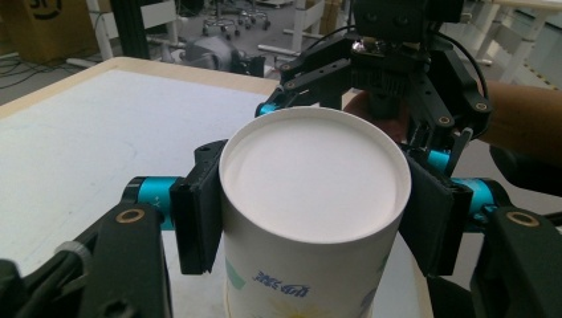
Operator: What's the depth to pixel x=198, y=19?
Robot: around 11.3 ft
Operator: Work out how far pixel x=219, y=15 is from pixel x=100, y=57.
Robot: around 5.0 ft
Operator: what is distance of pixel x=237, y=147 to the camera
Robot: around 0.3 ft
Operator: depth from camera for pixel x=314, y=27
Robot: around 10.5 ft
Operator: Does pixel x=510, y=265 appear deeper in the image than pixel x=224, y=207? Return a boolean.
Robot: false
